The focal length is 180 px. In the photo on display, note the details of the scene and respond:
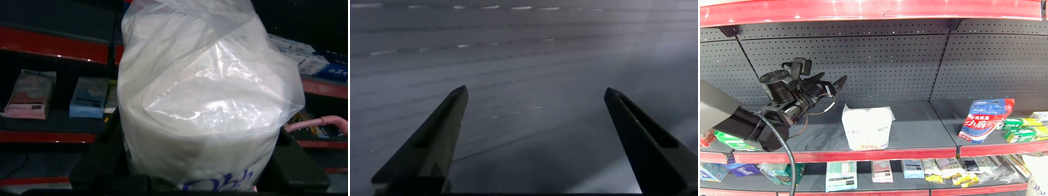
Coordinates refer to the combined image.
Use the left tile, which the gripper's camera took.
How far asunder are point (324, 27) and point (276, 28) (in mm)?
218

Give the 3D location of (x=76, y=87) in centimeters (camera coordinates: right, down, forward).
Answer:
(-38.3, -3.8, 71.0)

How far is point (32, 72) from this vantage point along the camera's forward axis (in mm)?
705

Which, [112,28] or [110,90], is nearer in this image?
[112,28]

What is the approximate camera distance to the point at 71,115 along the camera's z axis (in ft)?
2.20

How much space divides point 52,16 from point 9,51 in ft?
0.34

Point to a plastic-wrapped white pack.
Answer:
(206, 93)

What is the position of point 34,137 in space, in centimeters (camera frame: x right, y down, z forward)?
(-48.2, 14.3, 62.1)

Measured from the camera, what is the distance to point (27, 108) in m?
0.62

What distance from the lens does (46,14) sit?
357mm

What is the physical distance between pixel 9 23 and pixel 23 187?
88.6cm

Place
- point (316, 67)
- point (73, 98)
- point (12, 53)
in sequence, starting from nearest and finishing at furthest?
1. point (12, 53)
2. point (316, 67)
3. point (73, 98)

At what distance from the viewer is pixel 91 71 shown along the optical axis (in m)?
0.75

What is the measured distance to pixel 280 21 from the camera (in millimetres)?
720

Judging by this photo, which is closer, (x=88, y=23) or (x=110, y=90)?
(x=88, y=23)

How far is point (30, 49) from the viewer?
331 mm

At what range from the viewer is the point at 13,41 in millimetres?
322

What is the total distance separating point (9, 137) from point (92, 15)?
53.2 cm
